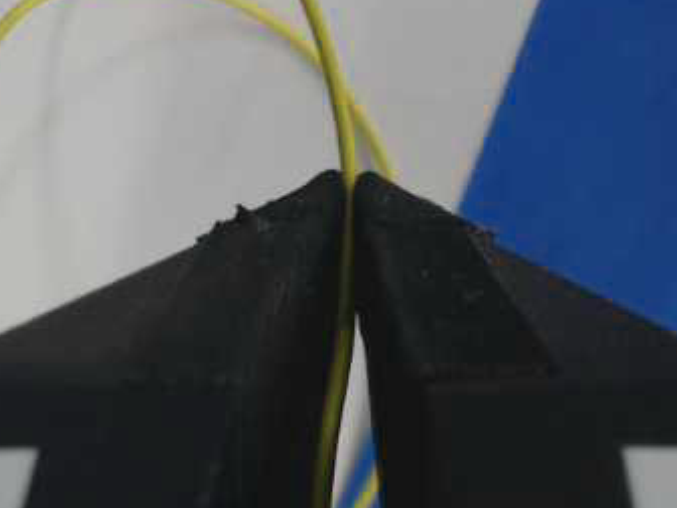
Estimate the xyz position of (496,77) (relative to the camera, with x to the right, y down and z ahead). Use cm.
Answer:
(3.3, -3.7, 26.7)

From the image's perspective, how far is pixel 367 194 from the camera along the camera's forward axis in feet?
0.476

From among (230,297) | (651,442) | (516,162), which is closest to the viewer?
(651,442)

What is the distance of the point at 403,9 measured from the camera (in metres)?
0.260

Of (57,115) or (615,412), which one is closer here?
(615,412)

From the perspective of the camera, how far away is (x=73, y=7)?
24.2 cm

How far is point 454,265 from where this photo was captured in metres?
0.111

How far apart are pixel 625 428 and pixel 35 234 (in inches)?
7.36

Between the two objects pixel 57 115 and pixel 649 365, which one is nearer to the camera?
pixel 649 365

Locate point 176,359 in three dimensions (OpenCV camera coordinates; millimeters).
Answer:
(-10, 7, 80)

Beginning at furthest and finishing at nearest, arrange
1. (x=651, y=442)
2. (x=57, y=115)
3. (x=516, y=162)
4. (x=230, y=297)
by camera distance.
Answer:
(x=516, y=162) → (x=57, y=115) → (x=230, y=297) → (x=651, y=442)

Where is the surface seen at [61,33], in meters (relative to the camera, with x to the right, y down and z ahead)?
(-0.053, -0.042, 0.242)

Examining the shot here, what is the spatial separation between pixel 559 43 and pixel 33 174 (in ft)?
0.377

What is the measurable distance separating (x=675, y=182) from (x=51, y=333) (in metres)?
0.219

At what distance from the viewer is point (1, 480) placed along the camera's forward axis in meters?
0.068

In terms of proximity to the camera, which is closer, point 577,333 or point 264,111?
point 577,333

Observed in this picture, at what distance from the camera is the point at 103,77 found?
24.5 cm

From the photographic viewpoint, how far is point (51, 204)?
244 millimetres

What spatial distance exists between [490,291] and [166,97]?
0.518 ft

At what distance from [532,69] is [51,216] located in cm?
10.6

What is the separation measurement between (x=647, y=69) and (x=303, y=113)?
0.080 m

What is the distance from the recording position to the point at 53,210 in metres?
0.244

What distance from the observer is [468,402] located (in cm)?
7.5
